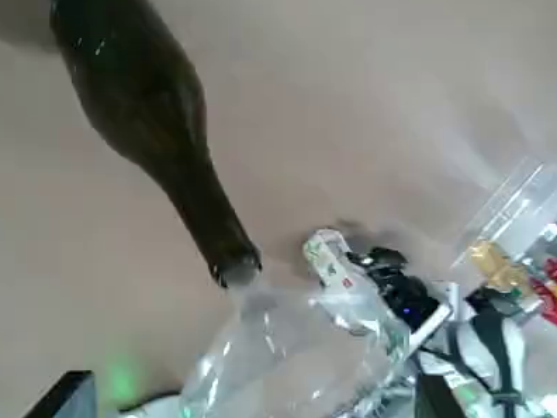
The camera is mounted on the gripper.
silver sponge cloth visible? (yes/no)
no
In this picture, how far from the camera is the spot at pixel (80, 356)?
31.7 inches
